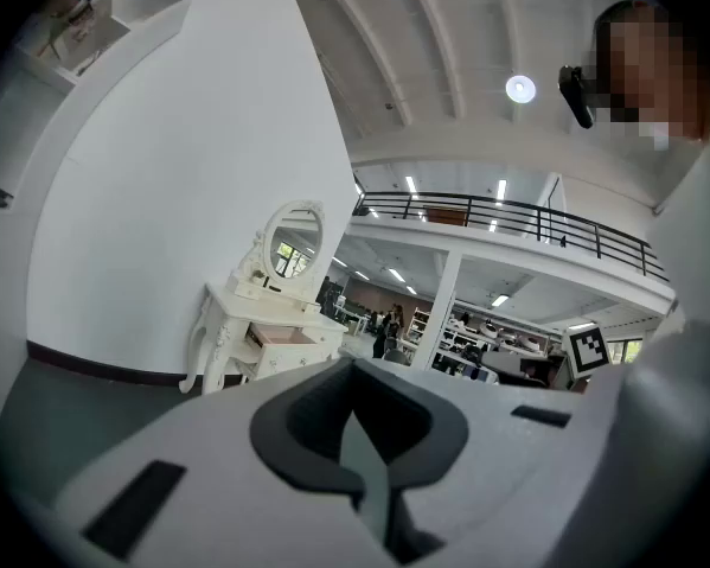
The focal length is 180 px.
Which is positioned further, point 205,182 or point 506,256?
point 506,256

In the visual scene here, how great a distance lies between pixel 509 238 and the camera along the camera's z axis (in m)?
2.459

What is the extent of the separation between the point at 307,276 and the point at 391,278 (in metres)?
5.774

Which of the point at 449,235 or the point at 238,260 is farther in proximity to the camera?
the point at 449,235

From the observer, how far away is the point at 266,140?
86.3 cm

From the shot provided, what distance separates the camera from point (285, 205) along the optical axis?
113.3 cm

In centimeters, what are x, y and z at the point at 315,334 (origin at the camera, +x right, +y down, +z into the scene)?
(-26.0, 34.2, 115.8)

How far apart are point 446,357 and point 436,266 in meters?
2.237

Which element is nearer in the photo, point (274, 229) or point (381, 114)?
point (274, 229)

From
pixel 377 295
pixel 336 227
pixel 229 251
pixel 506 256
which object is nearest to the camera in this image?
pixel 229 251

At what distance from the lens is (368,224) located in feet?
13.373

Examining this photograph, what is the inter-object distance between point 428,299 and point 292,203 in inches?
269.62

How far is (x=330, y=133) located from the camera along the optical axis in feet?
4.058

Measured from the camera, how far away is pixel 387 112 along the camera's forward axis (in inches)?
147.46

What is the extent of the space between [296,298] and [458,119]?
6272 mm

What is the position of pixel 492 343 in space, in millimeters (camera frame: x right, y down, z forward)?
(2313, 1033, 2530)

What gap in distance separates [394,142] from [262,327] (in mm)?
5850

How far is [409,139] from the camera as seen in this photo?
4107 millimetres

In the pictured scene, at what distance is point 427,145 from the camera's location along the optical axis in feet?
12.632

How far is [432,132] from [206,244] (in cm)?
589.9

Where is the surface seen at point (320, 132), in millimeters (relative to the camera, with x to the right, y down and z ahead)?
(-282, -1242, 1160)

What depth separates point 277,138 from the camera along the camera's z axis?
917 millimetres

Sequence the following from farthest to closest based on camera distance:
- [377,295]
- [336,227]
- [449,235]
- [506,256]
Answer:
1. [377,295]
2. [449,235]
3. [506,256]
4. [336,227]
